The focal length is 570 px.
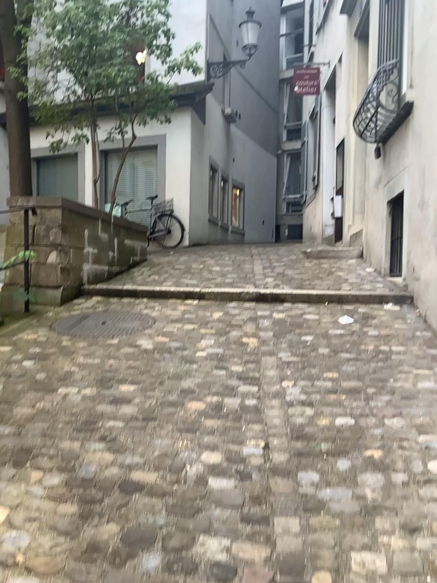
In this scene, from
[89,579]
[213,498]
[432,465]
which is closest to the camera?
[89,579]

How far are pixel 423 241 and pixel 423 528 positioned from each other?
9.26 feet

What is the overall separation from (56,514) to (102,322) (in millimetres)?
2153

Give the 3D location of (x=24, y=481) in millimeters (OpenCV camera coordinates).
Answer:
(-682, 669, 1997)

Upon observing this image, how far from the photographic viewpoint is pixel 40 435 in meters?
2.32

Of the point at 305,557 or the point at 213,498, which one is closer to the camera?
the point at 305,557

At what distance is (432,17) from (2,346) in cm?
334

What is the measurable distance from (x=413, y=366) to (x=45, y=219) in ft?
9.98

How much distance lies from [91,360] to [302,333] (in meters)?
1.36

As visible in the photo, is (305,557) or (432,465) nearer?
(305,557)

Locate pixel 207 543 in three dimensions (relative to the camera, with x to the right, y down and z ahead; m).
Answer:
(-0.03, 0.76, 1.71)

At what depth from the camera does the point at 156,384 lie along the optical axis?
2.86 m

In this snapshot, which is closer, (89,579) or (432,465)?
(89,579)

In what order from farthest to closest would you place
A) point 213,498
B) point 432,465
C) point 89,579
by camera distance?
point 432,465
point 213,498
point 89,579

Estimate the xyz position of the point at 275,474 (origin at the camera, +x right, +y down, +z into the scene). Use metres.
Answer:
(0.21, 0.67, 2.09)

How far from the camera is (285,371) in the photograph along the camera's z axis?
3067 mm

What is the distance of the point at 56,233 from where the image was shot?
4.62m

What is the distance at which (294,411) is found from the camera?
2591 millimetres

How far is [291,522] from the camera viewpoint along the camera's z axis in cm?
182

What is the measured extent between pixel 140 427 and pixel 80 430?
0.24m

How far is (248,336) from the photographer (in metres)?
3.66

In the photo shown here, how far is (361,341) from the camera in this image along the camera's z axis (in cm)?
352

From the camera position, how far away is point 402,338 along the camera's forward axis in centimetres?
355
